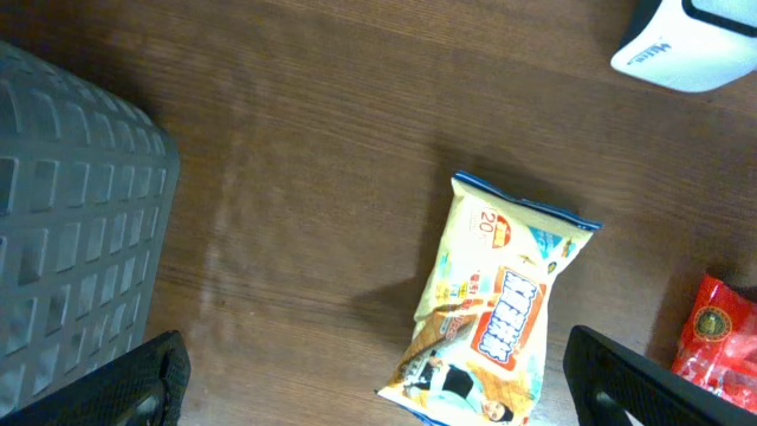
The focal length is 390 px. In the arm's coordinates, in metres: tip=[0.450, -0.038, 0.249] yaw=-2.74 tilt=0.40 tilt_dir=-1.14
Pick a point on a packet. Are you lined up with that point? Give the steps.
Packet: at (466, 378)
Spot straight below the gripper: (381, 234)
Gap right in the image ~ 0.071 m
Gap up in the image ~ -0.112 m
Image right, in the arm's axes = (cos(yaw), sin(yaw)) = (cos(-2.74), sin(-2.74)) = (-0.920, -0.391)
Image up, in the arm's axes = (-sin(yaw), cos(yaw)) = (0.391, -0.920)
Move = gap right * image right + gap up * image up = 0.071 * (-0.920, -0.391) + (-0.112) * (0.391, -0.920) = (-0.109, 0.075) m
New position = tip + move = (0.450, -0.038) + (-0.109, 0.075) = (0.341, 0.037) m
Distance to move = sqrt((-0.109)**2 + 0.075**2) = 0.132 m
Lined up (within 0.02 m)? 0.132 >= 0.02, so no
